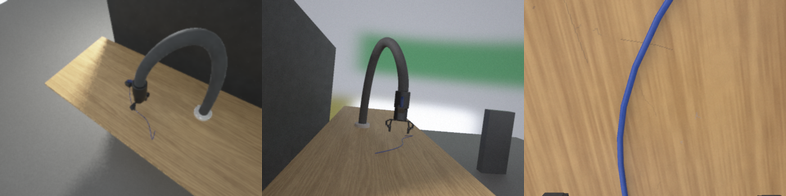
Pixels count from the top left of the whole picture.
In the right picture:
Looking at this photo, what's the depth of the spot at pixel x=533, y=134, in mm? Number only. 167
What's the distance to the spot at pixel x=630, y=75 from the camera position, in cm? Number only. 15.4
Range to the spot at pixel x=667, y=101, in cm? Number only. 16.0
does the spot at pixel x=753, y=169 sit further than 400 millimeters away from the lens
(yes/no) no
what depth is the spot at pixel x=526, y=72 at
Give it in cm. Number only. 15.9
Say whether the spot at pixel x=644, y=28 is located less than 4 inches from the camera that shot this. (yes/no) no
